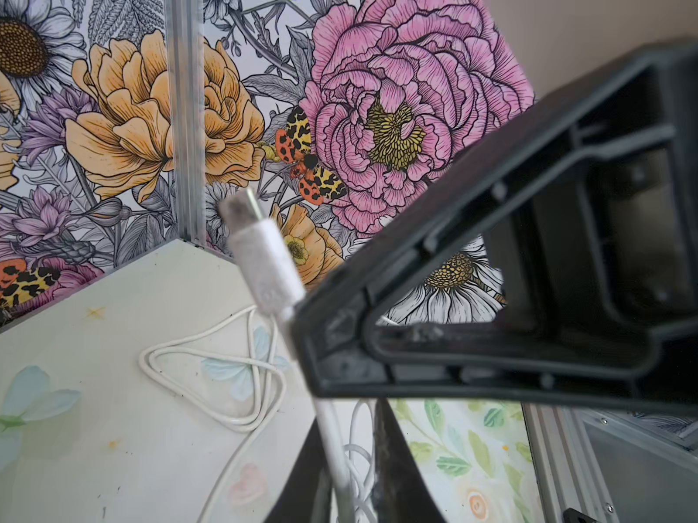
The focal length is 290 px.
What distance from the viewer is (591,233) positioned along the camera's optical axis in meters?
0.059

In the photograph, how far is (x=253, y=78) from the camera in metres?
0.475

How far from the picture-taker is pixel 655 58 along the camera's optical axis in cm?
4.9

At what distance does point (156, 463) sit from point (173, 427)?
0.035 metres

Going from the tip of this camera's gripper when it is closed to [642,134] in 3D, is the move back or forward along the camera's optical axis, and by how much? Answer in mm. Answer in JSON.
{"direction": "back", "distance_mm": 46}

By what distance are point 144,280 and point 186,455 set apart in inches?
11.60

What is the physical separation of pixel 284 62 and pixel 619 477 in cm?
78.9

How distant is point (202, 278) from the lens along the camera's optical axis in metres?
0.540

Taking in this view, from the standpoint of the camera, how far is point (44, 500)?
27.9 cm

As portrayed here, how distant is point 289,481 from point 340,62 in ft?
1.559

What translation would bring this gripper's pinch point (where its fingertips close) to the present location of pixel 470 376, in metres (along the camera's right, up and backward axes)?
(0.023, 0.025, 0.035)

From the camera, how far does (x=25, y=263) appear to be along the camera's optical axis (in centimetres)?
40.6

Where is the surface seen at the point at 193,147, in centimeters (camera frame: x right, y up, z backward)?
(-29.4, 20.4, -56.0)

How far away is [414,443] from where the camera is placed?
40.1 cm

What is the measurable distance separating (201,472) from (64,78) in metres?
0.467

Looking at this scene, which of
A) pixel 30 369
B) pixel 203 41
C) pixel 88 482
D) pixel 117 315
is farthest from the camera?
pixel 203 41

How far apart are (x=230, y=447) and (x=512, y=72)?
54.6cm

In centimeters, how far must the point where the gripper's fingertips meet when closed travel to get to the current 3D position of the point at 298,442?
32.2

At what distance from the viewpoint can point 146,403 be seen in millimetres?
362

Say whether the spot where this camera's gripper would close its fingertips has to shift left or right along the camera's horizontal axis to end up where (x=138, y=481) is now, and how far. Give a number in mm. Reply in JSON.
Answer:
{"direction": "left", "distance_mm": 212}

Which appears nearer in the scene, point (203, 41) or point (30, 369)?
point (30, 369)

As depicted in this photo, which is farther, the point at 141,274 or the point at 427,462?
the point at 141,274

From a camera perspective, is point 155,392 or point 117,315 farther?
point 117,315

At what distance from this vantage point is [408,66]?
395 millimetres

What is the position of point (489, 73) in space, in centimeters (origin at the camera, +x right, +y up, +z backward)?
(18.2, 22.9, -36.8)

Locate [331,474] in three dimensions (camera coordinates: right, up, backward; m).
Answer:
(-0.004, -0.050, -0.075)

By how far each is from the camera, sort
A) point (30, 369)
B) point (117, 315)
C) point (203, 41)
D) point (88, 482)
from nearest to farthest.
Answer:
point (88, 482) → point (30, 369) → point (117, 315) → point (203, 41)
